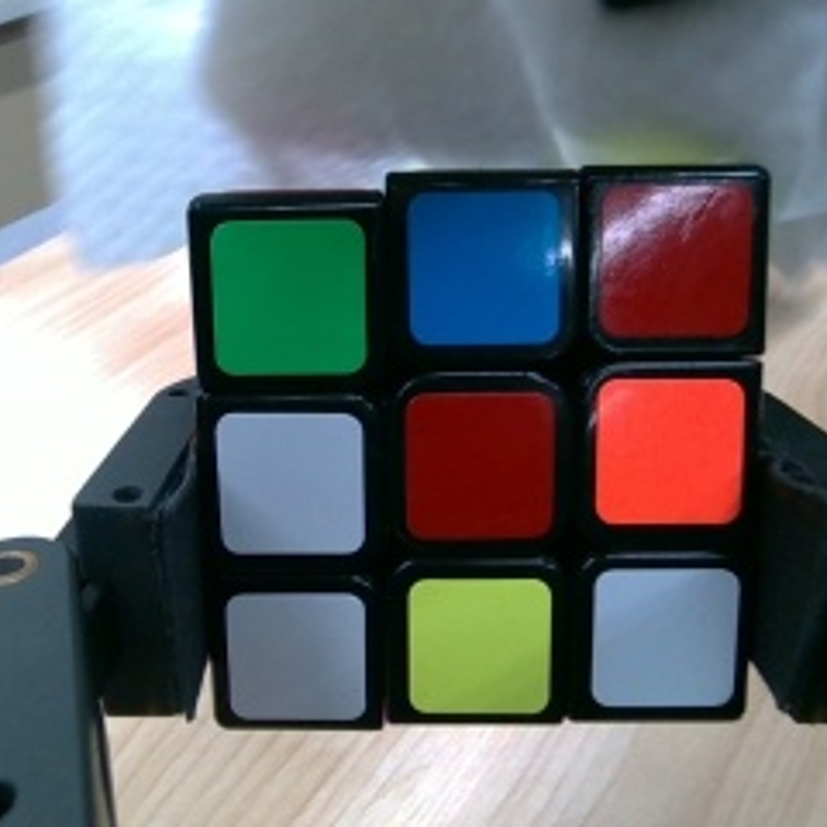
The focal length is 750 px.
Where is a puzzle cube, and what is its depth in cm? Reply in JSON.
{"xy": [480, 453], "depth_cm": 8.2}
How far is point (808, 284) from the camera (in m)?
0.305
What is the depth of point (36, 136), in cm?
152.4
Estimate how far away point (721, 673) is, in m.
0.082
